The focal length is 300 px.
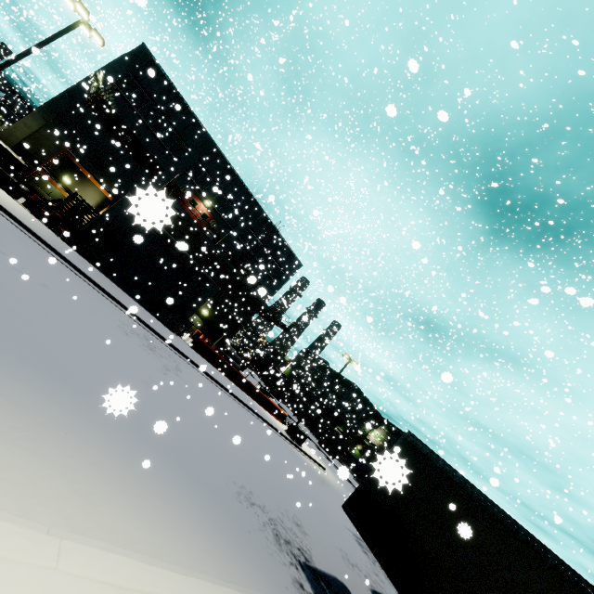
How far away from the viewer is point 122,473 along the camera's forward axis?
5.30 metres

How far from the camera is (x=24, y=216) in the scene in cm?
1516

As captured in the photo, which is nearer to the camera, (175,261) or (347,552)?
(347,552)

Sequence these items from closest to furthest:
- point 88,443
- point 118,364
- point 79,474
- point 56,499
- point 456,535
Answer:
point 56,499 < point 79,474 < point 88,443 < point 456,535 < point 118,364

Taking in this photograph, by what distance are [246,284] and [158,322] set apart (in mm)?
10774

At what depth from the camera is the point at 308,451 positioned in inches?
1125

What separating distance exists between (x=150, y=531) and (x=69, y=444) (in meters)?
1.93

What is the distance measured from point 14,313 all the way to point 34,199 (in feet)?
49.2

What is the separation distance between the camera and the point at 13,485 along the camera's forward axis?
11.7ft

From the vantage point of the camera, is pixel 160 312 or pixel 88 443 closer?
pixel 88 443

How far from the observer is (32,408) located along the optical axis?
4.86 m

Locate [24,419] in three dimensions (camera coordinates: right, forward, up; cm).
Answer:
(-418, 455, -189)

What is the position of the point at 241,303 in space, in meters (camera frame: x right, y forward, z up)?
(-6.30, 33.88, -0.69)

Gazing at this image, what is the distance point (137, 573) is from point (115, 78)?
1257 inches

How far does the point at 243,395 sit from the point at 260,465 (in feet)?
40.7

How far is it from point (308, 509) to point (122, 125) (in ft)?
100

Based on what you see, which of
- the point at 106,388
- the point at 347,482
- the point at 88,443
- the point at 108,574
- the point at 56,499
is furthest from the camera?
the point at 347,482

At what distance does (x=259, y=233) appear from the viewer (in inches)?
1309

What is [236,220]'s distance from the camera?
3173 cm

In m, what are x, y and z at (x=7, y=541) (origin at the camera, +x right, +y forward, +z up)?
(-2.68, 2.75, -2.26)

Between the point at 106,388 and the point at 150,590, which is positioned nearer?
the point at 150,590

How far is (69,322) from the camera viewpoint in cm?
914

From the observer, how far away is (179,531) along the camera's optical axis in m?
5.24
